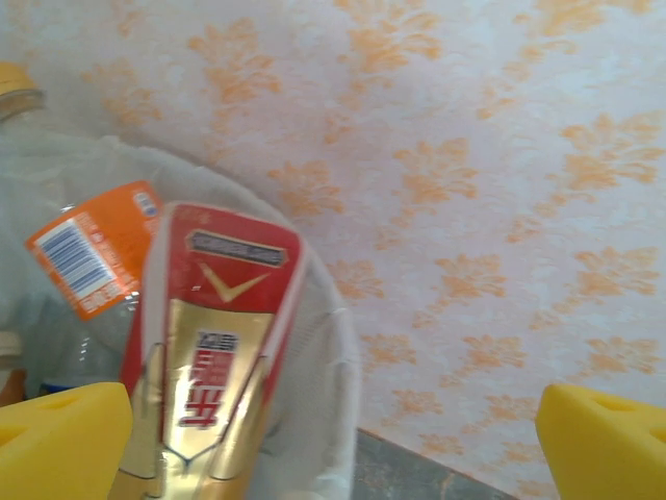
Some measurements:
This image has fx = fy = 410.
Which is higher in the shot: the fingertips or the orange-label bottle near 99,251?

The orange-label bottle near 99,251.

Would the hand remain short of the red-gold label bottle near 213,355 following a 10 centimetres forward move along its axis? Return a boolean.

False

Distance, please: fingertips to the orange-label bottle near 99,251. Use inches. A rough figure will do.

6 inches.

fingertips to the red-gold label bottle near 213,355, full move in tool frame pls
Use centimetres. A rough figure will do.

4 centimetres to the left / 3 centimetres down / 5 centimetres forward.

